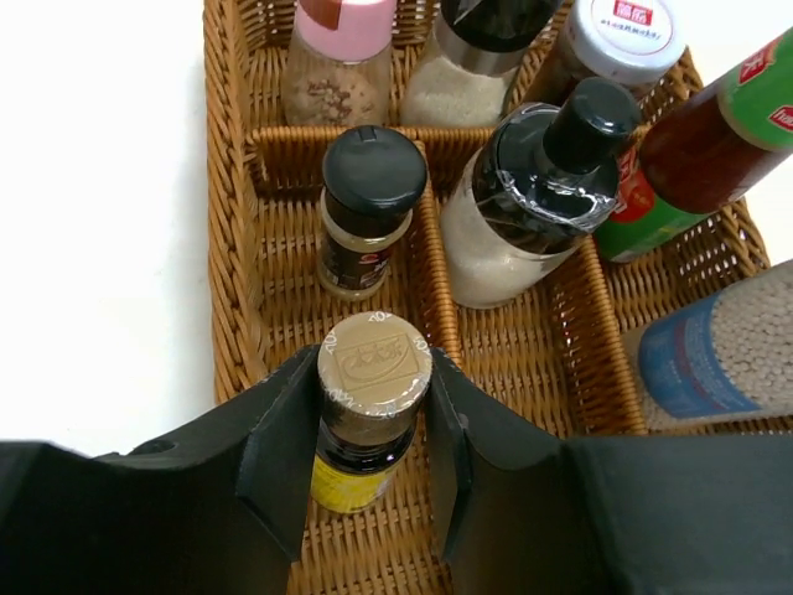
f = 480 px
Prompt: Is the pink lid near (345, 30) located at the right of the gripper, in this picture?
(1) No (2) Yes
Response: 1

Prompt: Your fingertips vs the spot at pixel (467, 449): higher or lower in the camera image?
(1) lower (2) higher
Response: 2

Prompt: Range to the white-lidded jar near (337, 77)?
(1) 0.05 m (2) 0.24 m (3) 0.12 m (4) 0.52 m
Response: 2

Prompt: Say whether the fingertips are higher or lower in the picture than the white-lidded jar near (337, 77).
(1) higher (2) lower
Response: 2

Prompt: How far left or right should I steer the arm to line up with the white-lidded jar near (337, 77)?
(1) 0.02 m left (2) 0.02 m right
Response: 1

